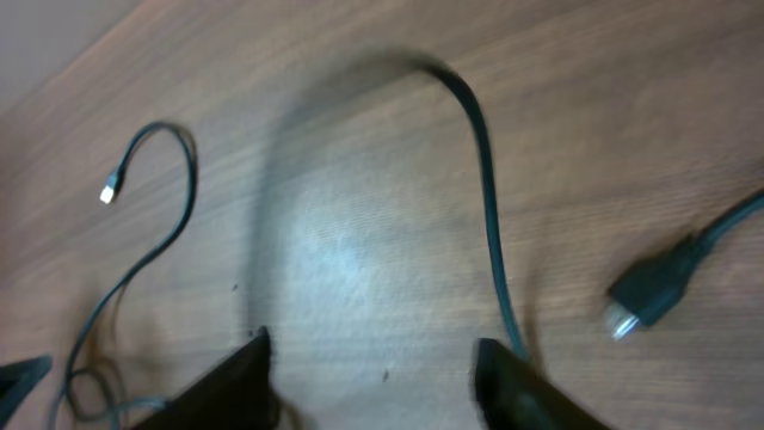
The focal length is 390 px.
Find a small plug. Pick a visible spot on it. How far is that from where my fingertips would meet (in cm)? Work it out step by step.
Where the fingertips would meet: pixel (377, 356), depth ≈ 9.5 cm
Small plug: pixel (648, 290), depth ≈ 16.5 cm
Ahead = object depth − fingertip depth = 16.5 − 9.5 = 7.0 cm
Right of the fingertips ≈ 11.7 cm
Down from the fingertips ≈ -0.2 cm
Distance = √(ahead² + right² + down²) = √(7.0² + 11.7² + (-0.2)²) = 13.6 cm
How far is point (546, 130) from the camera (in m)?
0.20
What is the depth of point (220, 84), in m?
0.34
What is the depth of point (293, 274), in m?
0.27
